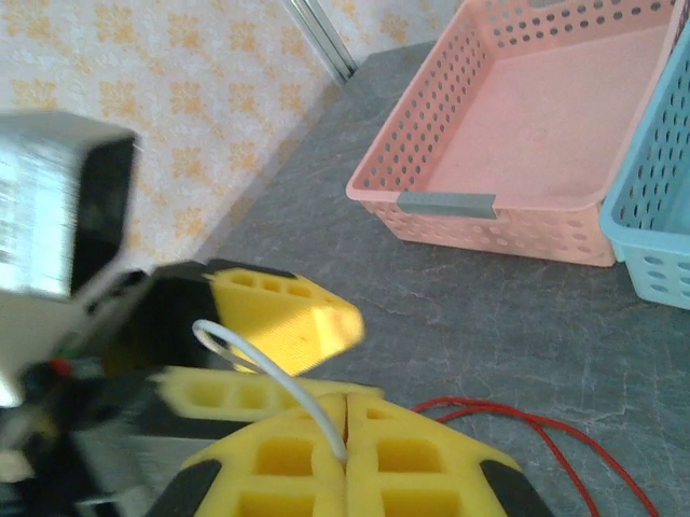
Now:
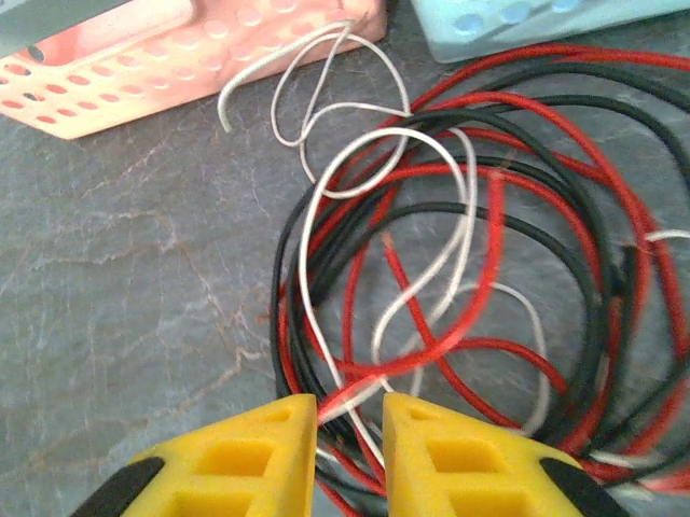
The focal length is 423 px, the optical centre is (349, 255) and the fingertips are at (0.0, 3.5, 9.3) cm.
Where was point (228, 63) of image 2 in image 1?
[511, 244]
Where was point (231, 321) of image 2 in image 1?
[452, 379]
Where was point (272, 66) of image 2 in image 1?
[534, 254]
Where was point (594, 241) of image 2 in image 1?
out of view
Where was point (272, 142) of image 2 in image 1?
[517, 293]
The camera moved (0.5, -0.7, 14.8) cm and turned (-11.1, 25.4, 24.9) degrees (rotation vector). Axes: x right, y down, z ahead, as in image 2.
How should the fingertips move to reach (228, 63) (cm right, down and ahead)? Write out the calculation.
Same point in image 1: (511, 244)
Lens distortion: small
Corrected for the turn = (511, 244) rotated by (11.1, -25.4, -24.9) degrees = (287, 139)
Parallax in y = 139 - 63 = 76 px
Pixels from centre = 139 - 255 = -116 px
Depth = (focal length * move down - pixels from centre * move ahead) / parallax = (423 * (-0.7) - (-116) * 14.8) / 76 = (-296.1 - (-1716.8)) / 76 = 1420.7 / 76 = 18.7 cm
Right of the camera = (x - centre x) * depth / focal length = (228 - 349) * 18.7 / 423 = -5.3 cm
Down from the camera = (y - centre y) * depth / focal length = (63 - 255) * 18.7 / 423 = -8.5 cm
From the fingertips = (right, down, depth) - fingertips = (-5.3, -8.5, 18.7) - (0.0, 3.5, 9.3) = (-5.3, -12.0, 9.4) cm
Would the fingertips close on that exact spot? no
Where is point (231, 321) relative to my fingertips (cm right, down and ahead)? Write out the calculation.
Same point in image 1: (452, 379)
Lens distortion: small
Corrected for the turn = (452, 379) rotated by (11.1, -25.4, -24.9) degrees = (290, 281)
Parallax in x = 290 - 231 = 59 px
Pixels from centre = 290 - 349 = -59 px
Depth = (focal length * move right - pixels from centre * move ahead) / parallax = (423 * 0.5 - (-59) * 14.8) / 59 = (211.5 - (-873.2)) / 59 = 1084.7 / 59 = 18.4 cm
Right of the camera = (x - centre x) * depth / focal length = (231 - 349) * 18.4 / 423 = -5.1 cm
Down from the camera = (y - centre y) * depth / focal length = (321 - 255) * 18.4 / 423 = 2.9 cm
From the fingertips = (right, down, depth) - fingertips = (-5.1, 2.9, 18.4) - (0.0, 3.5, 9.3) = (-5.1, -0.6, 9.1) cm
Would the fingertips close on that exact spot? no
